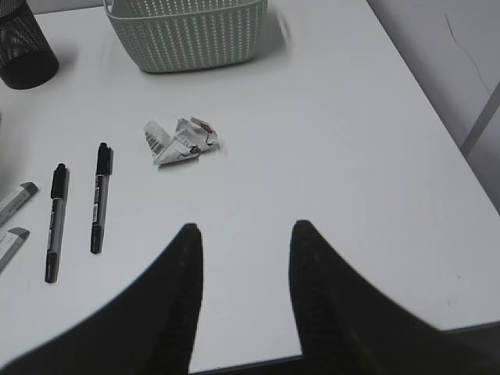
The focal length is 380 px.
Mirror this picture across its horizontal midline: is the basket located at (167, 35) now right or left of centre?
Left

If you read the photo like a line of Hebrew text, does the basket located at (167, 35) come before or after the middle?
After

